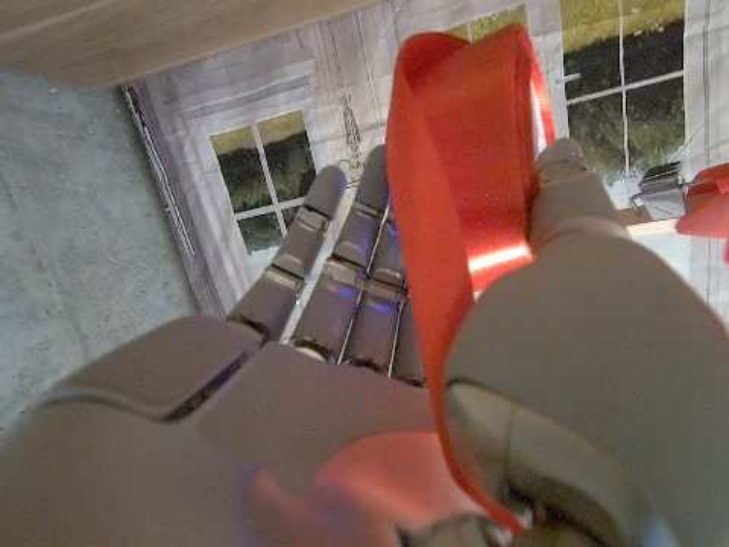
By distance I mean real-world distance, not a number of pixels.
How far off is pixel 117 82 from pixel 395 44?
44.8cm

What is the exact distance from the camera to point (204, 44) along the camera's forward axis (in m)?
0.520

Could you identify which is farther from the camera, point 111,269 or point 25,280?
point 111,269

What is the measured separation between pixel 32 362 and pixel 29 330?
3.8 cm

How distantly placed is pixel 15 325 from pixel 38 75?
320 mm

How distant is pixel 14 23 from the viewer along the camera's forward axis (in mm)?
409

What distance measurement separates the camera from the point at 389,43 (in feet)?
1.643

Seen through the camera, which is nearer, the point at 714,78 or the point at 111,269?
the point at 714,78

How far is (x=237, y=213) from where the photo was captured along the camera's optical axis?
625 millimetres

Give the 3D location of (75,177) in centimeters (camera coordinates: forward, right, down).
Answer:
(56.2, -43.6, -13.4)

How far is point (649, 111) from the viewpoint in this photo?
0.441 m

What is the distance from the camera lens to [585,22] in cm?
43.9

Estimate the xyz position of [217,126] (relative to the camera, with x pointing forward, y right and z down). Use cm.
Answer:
(59.3, -23.9, -22.3)

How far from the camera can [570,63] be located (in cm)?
45.3

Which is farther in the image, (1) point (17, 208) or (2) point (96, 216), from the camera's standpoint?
(2) point (96, 216)

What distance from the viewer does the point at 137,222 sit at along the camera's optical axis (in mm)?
649

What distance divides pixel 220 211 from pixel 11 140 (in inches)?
10.05

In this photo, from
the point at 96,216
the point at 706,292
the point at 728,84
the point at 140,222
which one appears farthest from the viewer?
the point at 140,222

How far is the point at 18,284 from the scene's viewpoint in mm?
473

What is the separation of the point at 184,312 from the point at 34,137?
0.329 meters

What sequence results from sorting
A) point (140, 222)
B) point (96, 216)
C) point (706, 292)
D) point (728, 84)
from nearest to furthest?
1. point (728, 84)
2. point (706, 292)
3. point (96, 216)
4. point (140, 222)

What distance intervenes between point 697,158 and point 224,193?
733 mm

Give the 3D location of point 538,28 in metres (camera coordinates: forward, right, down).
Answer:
(0.453, 0.239, -0.310)
